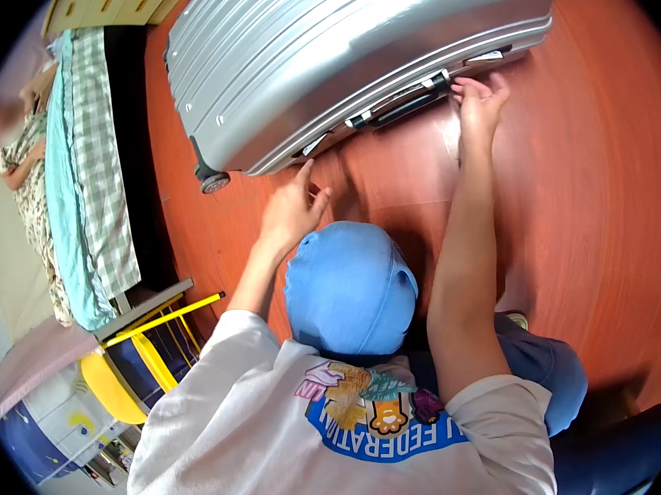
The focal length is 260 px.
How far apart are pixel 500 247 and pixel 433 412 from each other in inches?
15.38

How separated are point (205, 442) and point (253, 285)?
0.685ft

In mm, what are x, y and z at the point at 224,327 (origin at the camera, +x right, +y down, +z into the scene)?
(-144, 106, 311)

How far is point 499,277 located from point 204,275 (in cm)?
109.9

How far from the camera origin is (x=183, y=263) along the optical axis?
1.12 meters

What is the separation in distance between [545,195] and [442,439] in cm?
48.4

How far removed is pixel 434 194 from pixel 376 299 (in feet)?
1.10

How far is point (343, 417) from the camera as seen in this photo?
20.8cm

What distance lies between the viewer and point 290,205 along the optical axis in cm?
32.4

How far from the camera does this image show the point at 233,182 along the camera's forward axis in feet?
2.47

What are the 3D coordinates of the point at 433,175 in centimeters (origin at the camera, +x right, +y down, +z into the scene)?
(20.5, -14.6, 46.6)

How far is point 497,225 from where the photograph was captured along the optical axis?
16.95 inches

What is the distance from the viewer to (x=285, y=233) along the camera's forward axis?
0.31 m

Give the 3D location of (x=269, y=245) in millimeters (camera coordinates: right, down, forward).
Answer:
(-75, -3, 309)

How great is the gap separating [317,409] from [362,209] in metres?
0.45

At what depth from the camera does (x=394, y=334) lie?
0.28 m

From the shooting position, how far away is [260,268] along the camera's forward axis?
0.31 metres

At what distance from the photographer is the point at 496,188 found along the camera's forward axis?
41.3 centimetres
